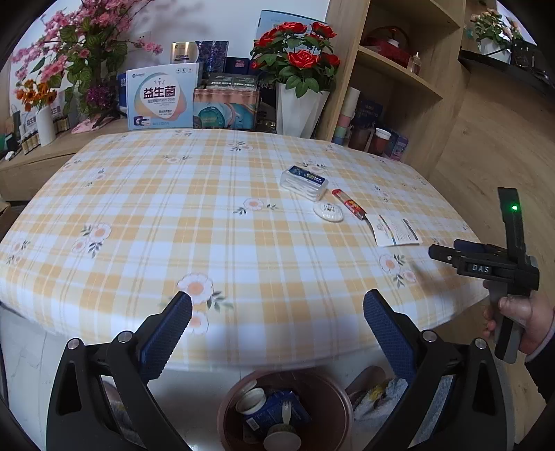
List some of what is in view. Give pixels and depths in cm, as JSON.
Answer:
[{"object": "wooden shelf", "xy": [393, 73], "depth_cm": 55.8}, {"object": "brown trash bin", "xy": [333, 392], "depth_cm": 33.8}]

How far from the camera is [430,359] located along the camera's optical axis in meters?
0.050

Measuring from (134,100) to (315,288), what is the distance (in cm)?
79.7

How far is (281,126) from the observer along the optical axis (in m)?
0.651

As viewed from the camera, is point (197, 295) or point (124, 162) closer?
point (197, 295)

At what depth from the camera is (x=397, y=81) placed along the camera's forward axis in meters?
0.692

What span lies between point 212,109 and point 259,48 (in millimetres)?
304

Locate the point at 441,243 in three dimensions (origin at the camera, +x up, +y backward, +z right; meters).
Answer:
(-0.028, -0.362, 0.359)

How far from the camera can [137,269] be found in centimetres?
20.4

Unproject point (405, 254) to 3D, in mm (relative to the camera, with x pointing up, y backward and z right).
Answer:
(-41, -310, 217)

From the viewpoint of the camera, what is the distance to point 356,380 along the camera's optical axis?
547mm

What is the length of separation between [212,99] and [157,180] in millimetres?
350

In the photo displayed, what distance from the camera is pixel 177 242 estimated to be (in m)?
0.245

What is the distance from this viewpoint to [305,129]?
2.112 feet

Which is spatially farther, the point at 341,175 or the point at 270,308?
the point at 341,175

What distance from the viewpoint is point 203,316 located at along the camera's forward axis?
0.613ft

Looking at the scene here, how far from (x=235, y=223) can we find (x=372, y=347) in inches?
9.40

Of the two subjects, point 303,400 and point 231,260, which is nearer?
point 231,260
